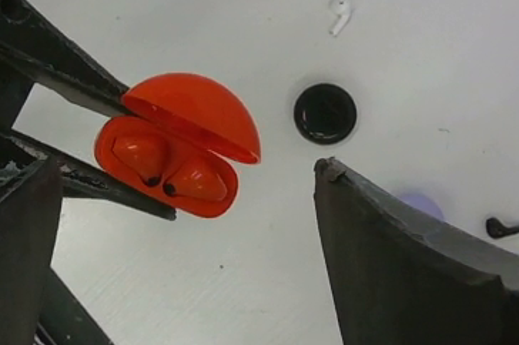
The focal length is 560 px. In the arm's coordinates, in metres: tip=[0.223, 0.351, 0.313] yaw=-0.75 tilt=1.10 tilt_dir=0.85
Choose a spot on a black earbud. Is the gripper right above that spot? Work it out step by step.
Black earbud: at (496, 228)
Where the gripper would land: (191, 177)
Offset right in the image ≈ 0.219 m
Offset up in the image ≈ -0.018 m
Image right, in the arm's axes = (cos(yaw), sin(yaw)) = (cos(-0.75), sin(-0.75)) = (0.732, -0.682)
Image up, in the arm's axes = (-sin(yaw), cos(yaw)) = (0.682, 0.732)
Move = offset right * image right + offset up * image up = 0.219 * (0.732, -0.682) + (-0.018) * (0.682, 0.732) = (0.148, -0.163) m
Goal = tip + move = (0.223, 0.351) + (0.148, -0.163) = (0.371, 0.188) m
Distance to move = sqrt(0.148^2 + (-0.163)^2) = 0.220 m
Lined up (within 0.02 m)? 0.220 >= 0.02, so no
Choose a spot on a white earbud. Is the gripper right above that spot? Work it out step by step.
White earbud: at (344, 16)
Where the gripper would land: (191, 177)
Offset right in the image ≈ 0.112 m
Offset up in the image ≈ 0.157 m
Image right, in the arm's axes = (cos(yaw), sin(yaw)) = (cos(-0.75), sin(-0.75)) = (0.732, -0.682)
Image up, in the arm's axes = (-sin(yaw), cos(yaw)) = (0.682, 0.732)
Move = offset right * image right + offset up * image up = 0.112 * (0.732, -0.682) + 0.157 * (0.682, 0.732) = (0.189, 0.039) m
Goal = tip + move = (0.223, 0.351) + (0.189, 0.039) = (0.412, 0.390) m
Distance to move = sqrt(0.189^2 + 0.039^2) = 0.193 m
Lined up (within 0.02 m)? 0.193 >= 0.02, so no
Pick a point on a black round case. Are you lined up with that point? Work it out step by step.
Black round case: at (322, 113)
Where the gripper would land: (191, 177)
Offset right in the image ≈ 0.088 m
Offset up in the image ≈ 0.071 m
Image right, in the arm's axes = (cos(yaw), sin(yaw)) = (cos(-0.75), sin(-0.75)) = (0.732, -0.682)
Image up, in the arm's axes = (-sin(yaw), cos(yaw)) = (0.682, 0.732)
Move = offset right * image right + offset up * image up = 0.088 * (0.732, -0.682) + 0.071 * (0.682, 0.732) = (0.113, -0.008) m
Goal = tip + move = (0.223, 0.351) + (0.113, -0.008) = (0.336, 0.343) m
Distance to move = sqrt(0.113^2 + (-0.008)^2) = 0.113 m
Lined up (within 0.02 m)? 0.113 >= 0.02, so no
